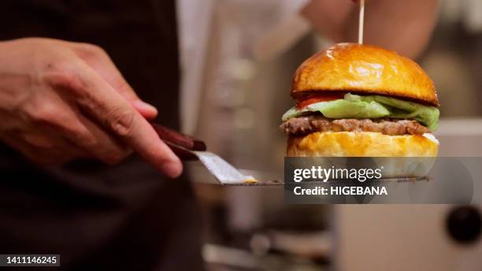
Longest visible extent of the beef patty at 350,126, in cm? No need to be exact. 11 centimetres.
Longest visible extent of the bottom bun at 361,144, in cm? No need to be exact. 11 centimetres.
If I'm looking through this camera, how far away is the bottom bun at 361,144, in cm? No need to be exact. 58 centimetres.
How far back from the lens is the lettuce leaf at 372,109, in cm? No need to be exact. 58 centimetres.
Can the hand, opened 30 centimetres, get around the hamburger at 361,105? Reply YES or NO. YES.
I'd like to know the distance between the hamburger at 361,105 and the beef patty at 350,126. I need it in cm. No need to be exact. 2 centimetres.
